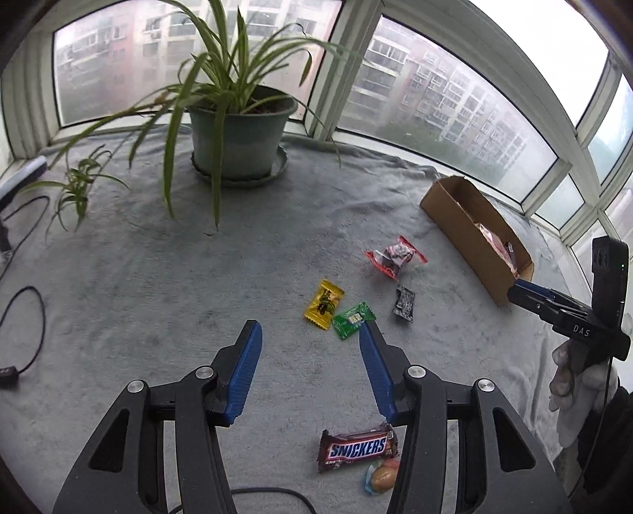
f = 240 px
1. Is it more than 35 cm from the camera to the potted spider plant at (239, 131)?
no
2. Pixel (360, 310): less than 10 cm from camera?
no
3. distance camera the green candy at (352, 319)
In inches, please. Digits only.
9.5
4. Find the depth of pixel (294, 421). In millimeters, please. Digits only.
174
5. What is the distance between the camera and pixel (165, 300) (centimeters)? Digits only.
20.2
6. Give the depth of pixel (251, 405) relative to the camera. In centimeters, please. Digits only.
17.4
